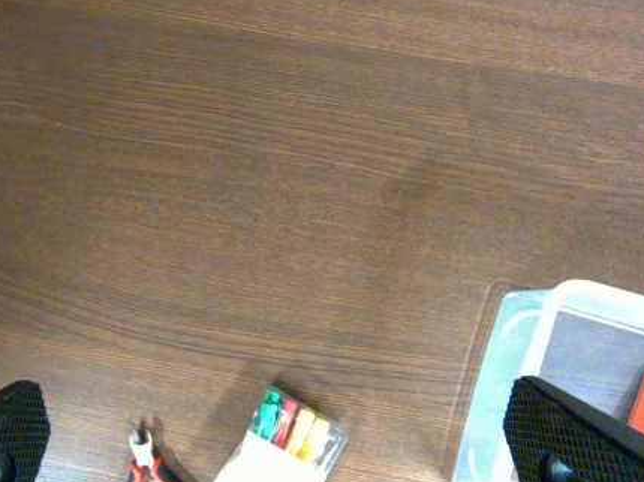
the pliers left or right of hand = left
remaining fingertip advance to the pliers (mm) = 186
